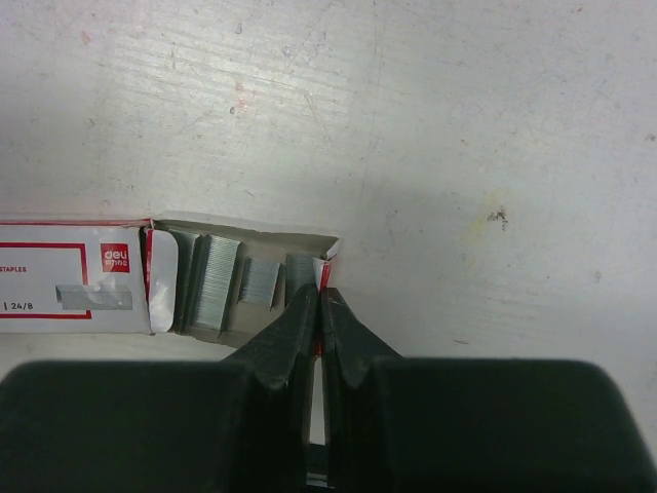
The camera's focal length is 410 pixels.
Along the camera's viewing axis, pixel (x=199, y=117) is 13.8 centimetres out.
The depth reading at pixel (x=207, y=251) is 14.4 centimetres.
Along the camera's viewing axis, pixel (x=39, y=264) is 14.0 centimetres out.
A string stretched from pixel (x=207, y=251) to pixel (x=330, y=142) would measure 5.8 centimetres.
